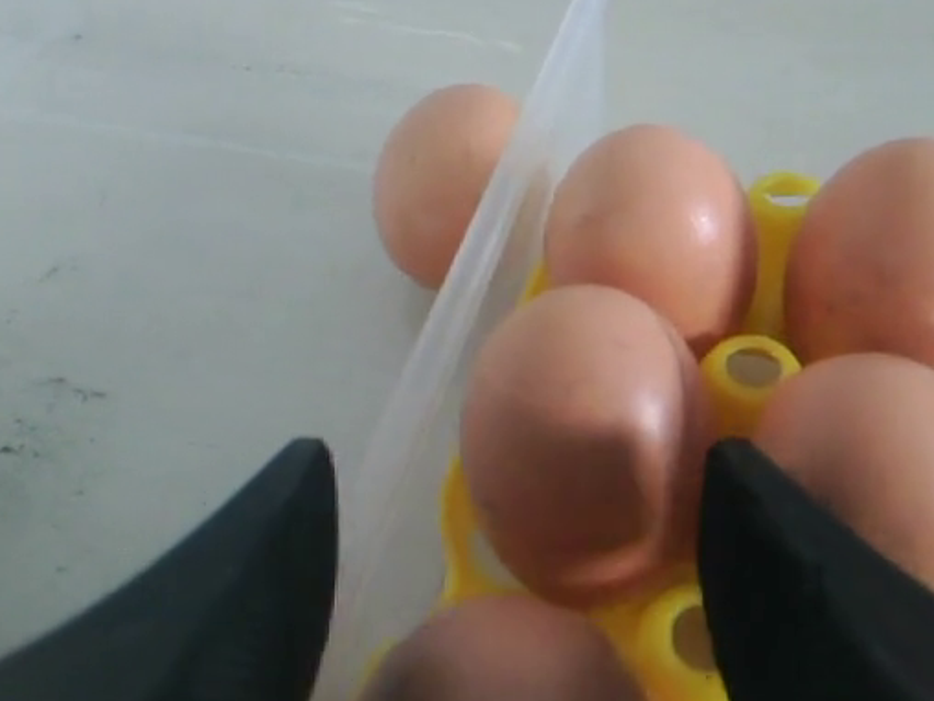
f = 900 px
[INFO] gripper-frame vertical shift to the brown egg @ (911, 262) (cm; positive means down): -2
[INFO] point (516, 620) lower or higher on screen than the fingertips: lower
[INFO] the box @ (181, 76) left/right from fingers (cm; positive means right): -12
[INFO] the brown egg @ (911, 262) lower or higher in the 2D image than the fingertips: higher
